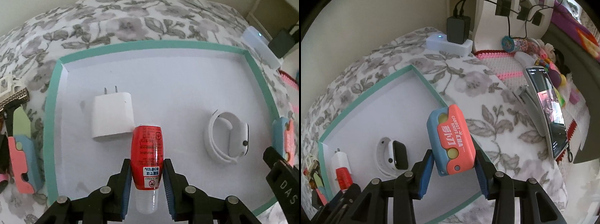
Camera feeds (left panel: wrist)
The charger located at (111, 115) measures 4.0 centimeters across.
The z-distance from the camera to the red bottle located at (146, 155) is 10.7 centimeters.
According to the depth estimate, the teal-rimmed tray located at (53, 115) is 13.9 centimeters from the camera.
